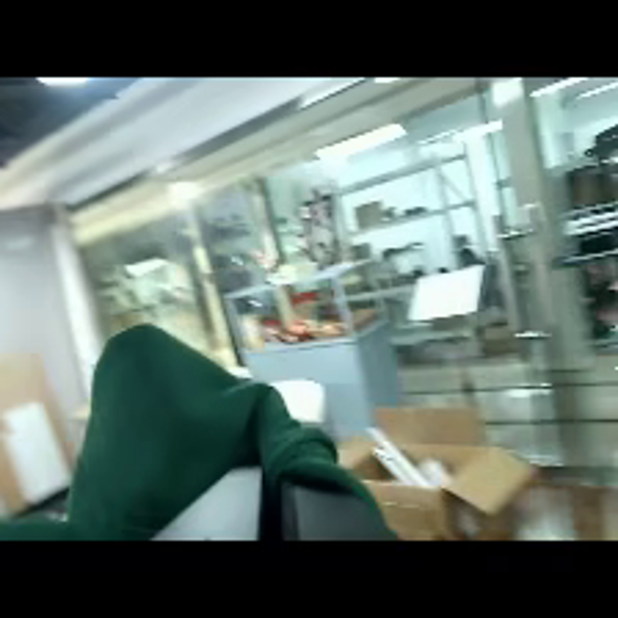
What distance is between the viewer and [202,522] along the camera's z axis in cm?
13.8
